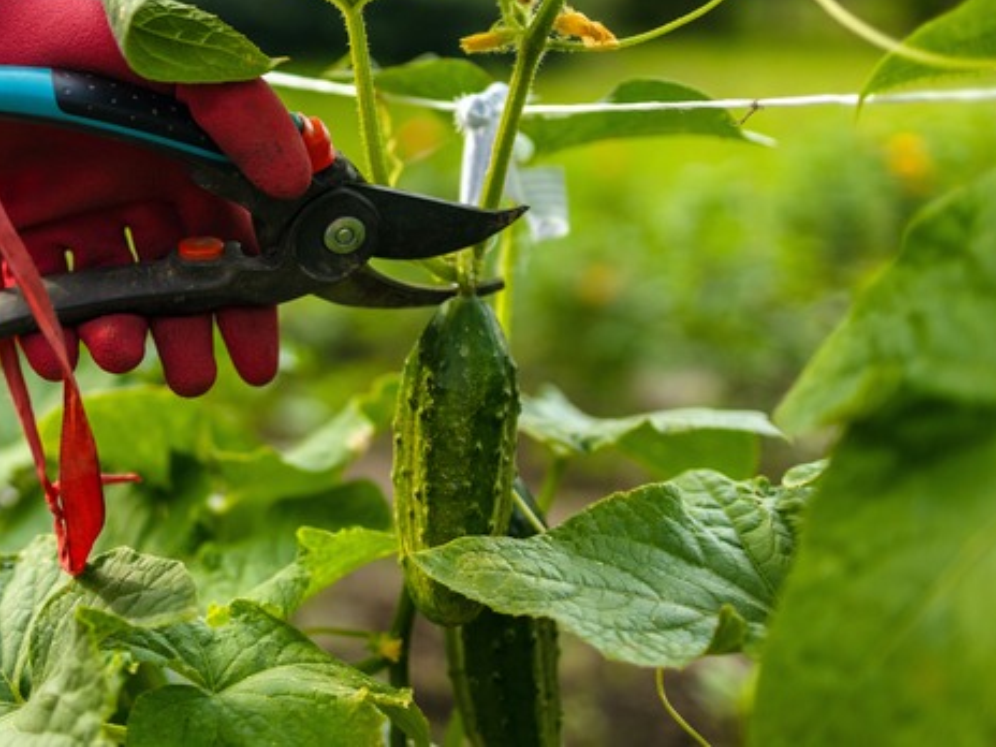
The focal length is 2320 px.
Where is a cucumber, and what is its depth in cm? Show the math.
Location: (453, 443)
Edge pixels: (432, 619), (471, 297)
Span in pixels = √((471 − 432)² + (619 − 297)²) = 324 px
Real span ≈ 11.0 cm
Depth = focal length × real span ÷ span in pixels = 2320 × 11.0 ÷ 324 = 78.8 cm
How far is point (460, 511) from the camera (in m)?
0.785
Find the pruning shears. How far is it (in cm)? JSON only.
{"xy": [211, 267], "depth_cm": 80.2}
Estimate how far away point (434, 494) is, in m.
0.787
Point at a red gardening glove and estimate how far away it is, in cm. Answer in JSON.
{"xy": [84, 166], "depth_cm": 81.8}
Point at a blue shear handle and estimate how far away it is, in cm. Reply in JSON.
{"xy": [78, 106], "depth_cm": 77.2}
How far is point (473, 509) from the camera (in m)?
0.785
